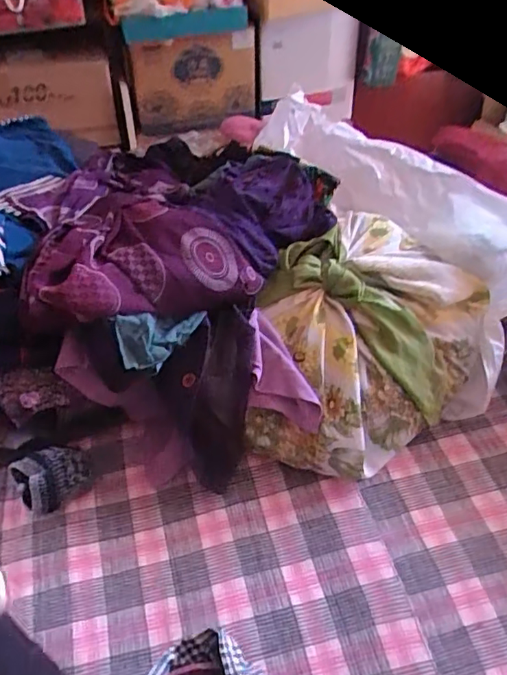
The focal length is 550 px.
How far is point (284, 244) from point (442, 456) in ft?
1.107

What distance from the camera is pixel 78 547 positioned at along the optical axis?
0.621 meters

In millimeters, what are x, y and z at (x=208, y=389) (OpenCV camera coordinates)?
(-53, 61, 644)

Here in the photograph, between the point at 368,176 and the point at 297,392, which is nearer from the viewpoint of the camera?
the point at 297,392

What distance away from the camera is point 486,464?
664 mm

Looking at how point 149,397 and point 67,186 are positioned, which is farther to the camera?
point 67,186

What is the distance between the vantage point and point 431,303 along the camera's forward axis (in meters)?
0.675

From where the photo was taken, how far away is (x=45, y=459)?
0.631m

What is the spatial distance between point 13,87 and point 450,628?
1698 mm

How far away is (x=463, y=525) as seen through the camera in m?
0.614

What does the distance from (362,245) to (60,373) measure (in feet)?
1.335

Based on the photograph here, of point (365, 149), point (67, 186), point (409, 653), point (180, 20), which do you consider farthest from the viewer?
point (180, 20)

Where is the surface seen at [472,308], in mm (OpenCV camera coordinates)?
(268, -36, 678)

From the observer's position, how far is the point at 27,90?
5.136ft

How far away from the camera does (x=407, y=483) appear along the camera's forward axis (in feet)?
2.138

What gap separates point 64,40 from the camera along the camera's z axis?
4.099 ft

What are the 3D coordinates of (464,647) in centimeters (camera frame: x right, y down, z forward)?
(20.4, 30.1, 53.2)

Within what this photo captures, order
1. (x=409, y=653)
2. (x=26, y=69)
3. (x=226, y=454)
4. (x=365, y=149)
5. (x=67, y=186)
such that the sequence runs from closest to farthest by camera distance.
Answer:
(x=409, y=653), (x=226, y=454), (x=67, y=186), (x=365, y=149), (x=26, y=69)

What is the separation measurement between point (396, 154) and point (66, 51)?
3.034ft

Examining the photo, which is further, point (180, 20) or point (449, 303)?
point (180, 20)

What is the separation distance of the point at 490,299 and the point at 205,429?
386 millimetres

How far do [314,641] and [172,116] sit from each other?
1484 millimetres

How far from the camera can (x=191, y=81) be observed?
1457 mm
